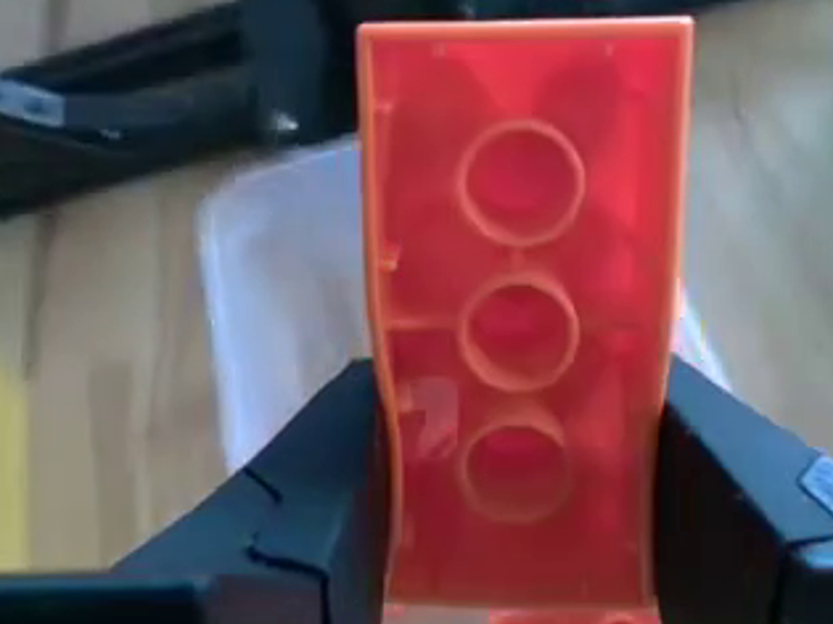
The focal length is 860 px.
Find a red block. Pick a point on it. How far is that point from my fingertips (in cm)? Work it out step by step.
Where the fingertips would meet: pixel (502, 395), depth ~ 10.9 cm
Red block: pixel (524, 223), depth ~ 8.4 cm
Forward = object depth - fingertip depth = 8.4 - 10.9 = -2.5 cm
Right of the fingertips ~ 0.0 cm
Down from the fingertips ~ -2.1 cm
Straight-line distance = sqrt(forward**2 + right**2 + down**2) = sqrt((-2.5)**2 + 0.0**2 + (-2.1)**2) = 3.3 cm
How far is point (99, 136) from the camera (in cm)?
34.8
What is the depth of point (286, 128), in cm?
33.4
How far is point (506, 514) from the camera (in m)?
0.09
